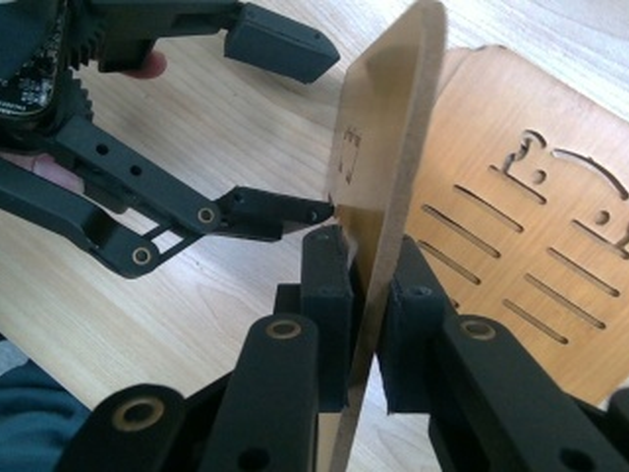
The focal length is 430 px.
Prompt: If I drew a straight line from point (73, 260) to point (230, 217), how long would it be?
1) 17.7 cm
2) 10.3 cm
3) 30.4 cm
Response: 1

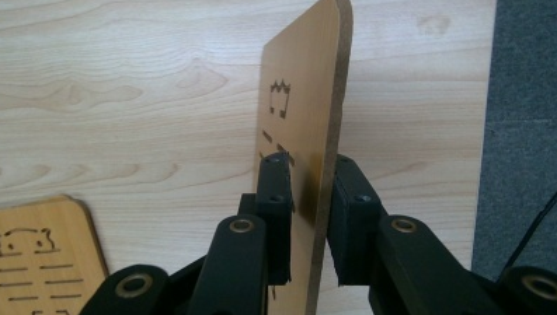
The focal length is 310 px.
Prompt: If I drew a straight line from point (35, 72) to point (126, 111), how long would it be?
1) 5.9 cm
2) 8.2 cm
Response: 2

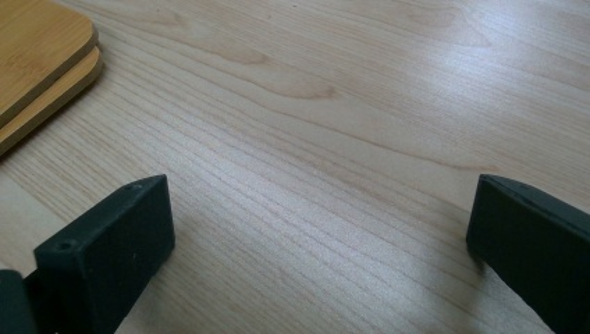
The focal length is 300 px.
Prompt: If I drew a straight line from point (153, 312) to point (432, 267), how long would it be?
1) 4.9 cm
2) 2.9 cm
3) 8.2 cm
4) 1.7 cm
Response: 3

